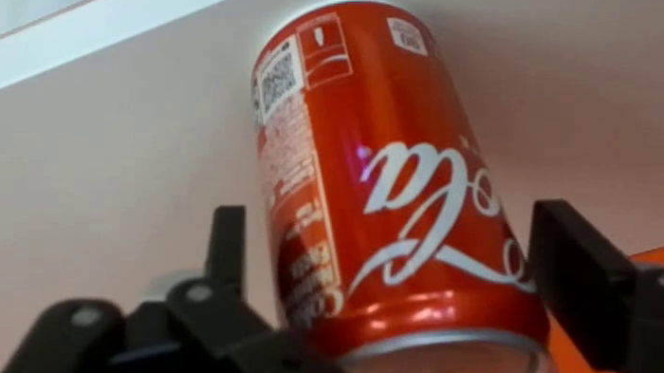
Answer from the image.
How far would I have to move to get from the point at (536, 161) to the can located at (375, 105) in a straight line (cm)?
12 cm

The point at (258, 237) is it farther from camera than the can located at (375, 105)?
yes

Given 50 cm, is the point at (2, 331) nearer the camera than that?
yes

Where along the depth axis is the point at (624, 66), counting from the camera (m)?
0.23 m

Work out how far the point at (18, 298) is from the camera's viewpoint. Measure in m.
0.28 m

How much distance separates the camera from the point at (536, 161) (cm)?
26 cm

